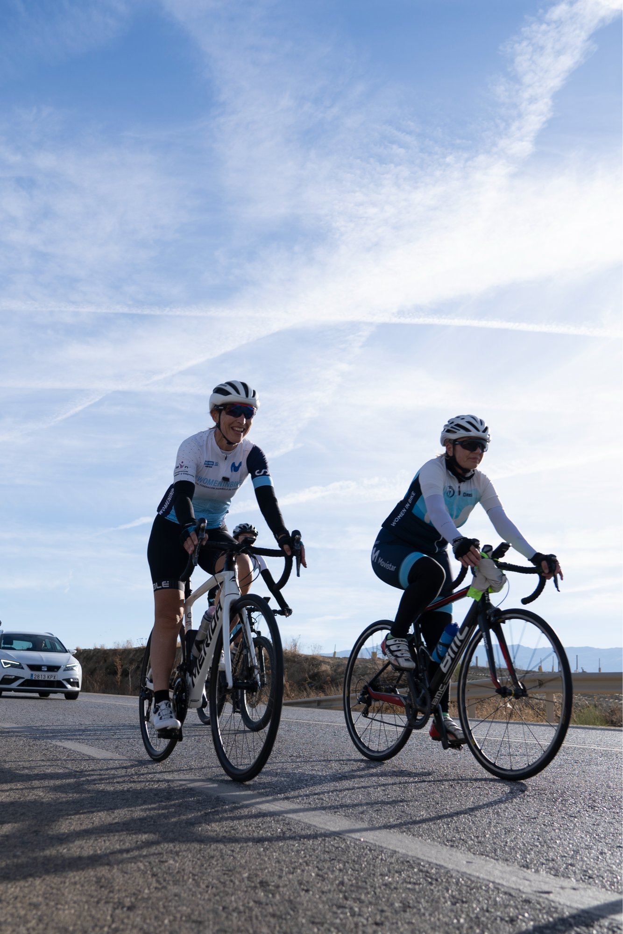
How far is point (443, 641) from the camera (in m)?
5.770
